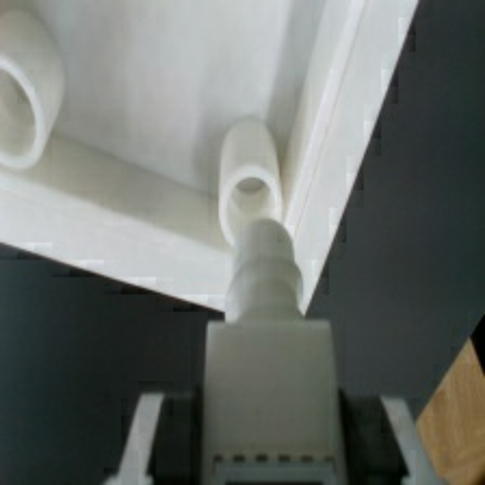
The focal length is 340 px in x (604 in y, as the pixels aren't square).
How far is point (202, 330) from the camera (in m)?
0.249
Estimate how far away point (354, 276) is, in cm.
23.6
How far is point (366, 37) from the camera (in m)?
0.145
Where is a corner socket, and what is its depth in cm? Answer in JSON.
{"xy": [252, 174], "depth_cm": 16.7}
